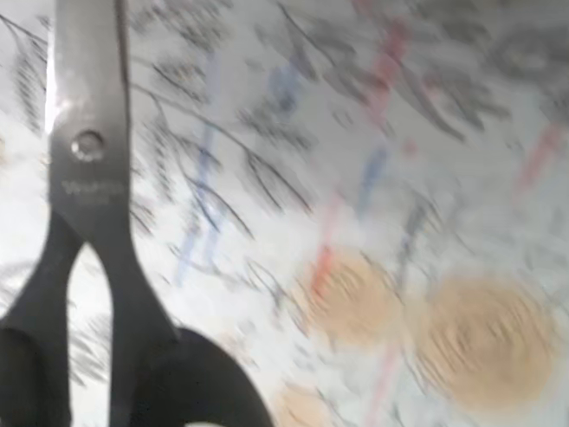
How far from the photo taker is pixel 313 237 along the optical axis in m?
0.196

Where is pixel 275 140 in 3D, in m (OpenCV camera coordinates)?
(-0.004, -0.021, 0.188)

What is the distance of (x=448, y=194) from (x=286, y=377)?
72mm

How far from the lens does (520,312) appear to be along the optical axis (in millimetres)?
209

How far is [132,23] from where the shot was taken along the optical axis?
0.174 metres

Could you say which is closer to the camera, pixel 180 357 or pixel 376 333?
pixel 180 357

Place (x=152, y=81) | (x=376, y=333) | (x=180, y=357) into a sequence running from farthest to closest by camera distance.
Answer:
(x=376, y=333), (x=152, y=81), (x=180, y=357)

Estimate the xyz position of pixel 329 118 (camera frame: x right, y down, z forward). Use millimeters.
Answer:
(12, -28, 189)

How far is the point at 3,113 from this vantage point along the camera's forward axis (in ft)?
0.568

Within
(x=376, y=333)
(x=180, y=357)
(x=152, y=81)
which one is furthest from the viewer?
(x=376, y=333)

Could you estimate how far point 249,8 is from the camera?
178 mm

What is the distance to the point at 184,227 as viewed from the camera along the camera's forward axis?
190 mm

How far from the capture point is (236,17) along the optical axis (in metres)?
0.178

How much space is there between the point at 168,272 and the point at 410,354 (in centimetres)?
7.6

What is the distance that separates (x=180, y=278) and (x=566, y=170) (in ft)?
0.374

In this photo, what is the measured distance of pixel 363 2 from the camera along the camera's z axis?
183 mm

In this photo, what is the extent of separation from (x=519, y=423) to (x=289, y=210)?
0.088 m

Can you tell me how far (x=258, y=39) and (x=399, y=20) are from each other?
0.040m

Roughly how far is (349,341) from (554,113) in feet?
0.278

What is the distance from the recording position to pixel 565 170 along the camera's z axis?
0.661ft

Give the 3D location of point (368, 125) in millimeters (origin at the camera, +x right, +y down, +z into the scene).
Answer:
(23, -26, 191)

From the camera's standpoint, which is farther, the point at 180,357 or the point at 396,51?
the point at 396,51

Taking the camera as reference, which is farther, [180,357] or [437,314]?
[437,314]
